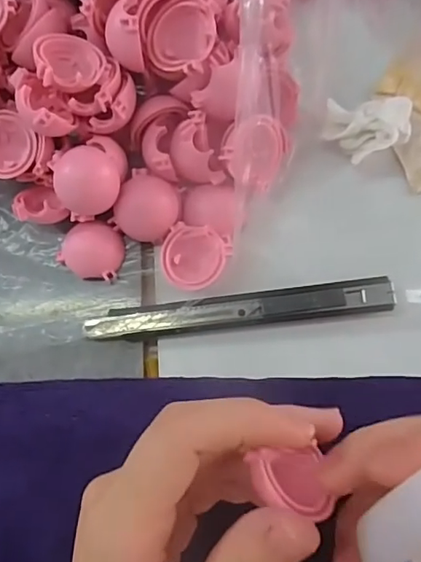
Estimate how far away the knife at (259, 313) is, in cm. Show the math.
Opposite edges: (82, 328), (394, 293)
True size across the view ≈ 14.0 cm
Apparent size = sqrt((394 - 82)^2 + (328 - 293)^2) = 314 px
Focal length ≈ 520 px
Distance = focal length * true size / apparent size = 520 * 14.0 / 314 = 23.2 cm
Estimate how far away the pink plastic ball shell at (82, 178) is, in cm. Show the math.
Opposite edges: (84, 145), (84, 220)
True size across the view ≈ 3.3 cm
Apparent size = 220 - 145 = 75 px
Distance = focal length * true size / apparent size = 520 * 3.3 / 75 = 22.9 cm
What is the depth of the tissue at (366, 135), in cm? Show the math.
Opposite edges: (320, 132), (411, 132)
True size across the view ≈ 4.0 cm
Apparent size = 411 - 320 = 91 px
Distance = focal length * true size / apparent size = 520 * 4.0 / 91 = 22.9 cm
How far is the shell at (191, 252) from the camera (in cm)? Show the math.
Opposite edges: (160, 253), (231, 253)
True size across the view ≈ 3.2 cm
Apparent size = 231 - 160 = 71 px
Distance = focal length * true size / apparent size = 520 * 3.2 / 71 = 23.4 cm
